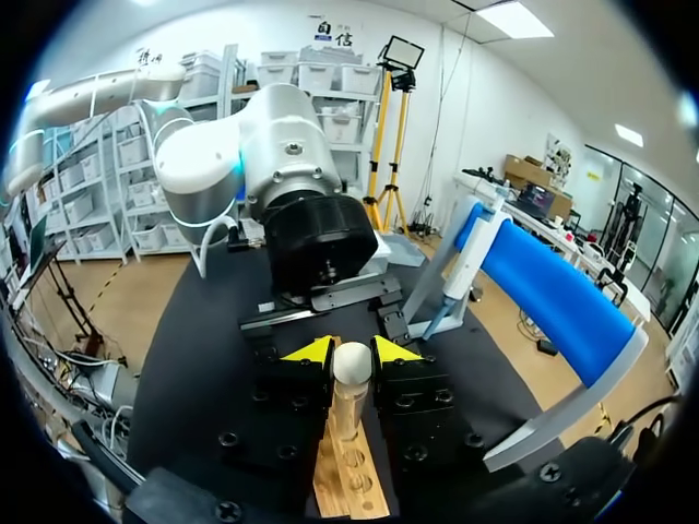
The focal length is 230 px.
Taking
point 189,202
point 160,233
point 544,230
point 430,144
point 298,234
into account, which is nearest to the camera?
point 298,234

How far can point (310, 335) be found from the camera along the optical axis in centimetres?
39.4

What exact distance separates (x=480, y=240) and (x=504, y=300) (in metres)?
1.94

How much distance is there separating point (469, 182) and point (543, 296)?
7.245ft

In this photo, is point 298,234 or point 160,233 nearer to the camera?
point 298,234

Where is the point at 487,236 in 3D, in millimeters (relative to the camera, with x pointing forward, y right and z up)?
(227, 150, 21)

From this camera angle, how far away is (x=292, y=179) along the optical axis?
18.1 centimetres

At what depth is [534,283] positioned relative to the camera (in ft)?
0.60

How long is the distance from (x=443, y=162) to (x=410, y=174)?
47.5 cm

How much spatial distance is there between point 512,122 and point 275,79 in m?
3.00

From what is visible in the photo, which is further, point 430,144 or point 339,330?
point 430,144

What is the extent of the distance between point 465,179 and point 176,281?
2829 mm

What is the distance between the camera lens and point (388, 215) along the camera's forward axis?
2.08 metres

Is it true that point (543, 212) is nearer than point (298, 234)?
No

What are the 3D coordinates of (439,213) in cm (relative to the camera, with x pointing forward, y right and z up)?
(273.0, 107.5, 52.5)

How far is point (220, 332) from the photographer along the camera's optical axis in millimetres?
364

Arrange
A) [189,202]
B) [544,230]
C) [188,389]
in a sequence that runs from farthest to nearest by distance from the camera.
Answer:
[544,230], [188,389], [189,202]

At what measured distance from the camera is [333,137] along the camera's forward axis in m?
1.56

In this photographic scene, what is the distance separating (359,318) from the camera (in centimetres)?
44.3

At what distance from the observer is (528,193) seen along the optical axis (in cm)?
159.1

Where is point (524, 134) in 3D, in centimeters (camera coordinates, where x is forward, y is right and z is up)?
(236.0, 253.0, 178.4)

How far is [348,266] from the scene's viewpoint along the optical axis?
0.484 feet
